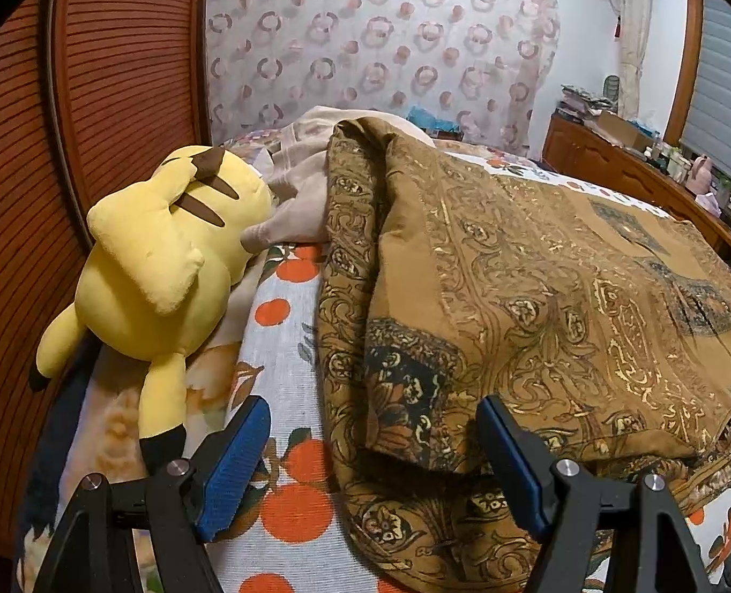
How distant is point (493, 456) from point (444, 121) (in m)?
2.162

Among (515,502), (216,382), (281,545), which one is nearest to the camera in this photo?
(515,502)

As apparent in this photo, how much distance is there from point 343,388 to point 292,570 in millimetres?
76

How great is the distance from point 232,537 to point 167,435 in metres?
0.303

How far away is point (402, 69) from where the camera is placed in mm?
1680

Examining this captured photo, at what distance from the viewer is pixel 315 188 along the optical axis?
9.34 inches

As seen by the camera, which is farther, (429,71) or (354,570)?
(429,71)

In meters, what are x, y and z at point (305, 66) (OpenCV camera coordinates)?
(-0.365, -1.400, 1.631)

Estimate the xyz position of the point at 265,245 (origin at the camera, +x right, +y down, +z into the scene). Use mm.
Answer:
(-71, -36, 226)

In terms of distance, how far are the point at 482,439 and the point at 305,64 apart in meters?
2.145

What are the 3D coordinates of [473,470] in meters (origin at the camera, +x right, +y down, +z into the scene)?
(0.039, 0.063, 0.104)

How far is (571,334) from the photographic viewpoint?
150mm

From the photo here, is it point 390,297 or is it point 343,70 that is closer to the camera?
point 390,297

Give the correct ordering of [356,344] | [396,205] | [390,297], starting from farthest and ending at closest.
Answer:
1. [396,205]
2. [356,344]
3. [390,297]

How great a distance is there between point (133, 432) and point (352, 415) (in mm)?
376

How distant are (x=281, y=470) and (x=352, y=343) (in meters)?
0.067

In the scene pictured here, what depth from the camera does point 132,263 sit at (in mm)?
301

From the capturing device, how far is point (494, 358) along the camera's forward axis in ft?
0.426

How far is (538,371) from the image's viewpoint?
13.7 cm

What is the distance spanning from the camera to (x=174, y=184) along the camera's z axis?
1.281ft

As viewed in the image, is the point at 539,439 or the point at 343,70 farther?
the point at 343,70

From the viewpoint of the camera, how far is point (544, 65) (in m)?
1.570

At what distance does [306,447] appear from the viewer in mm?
123
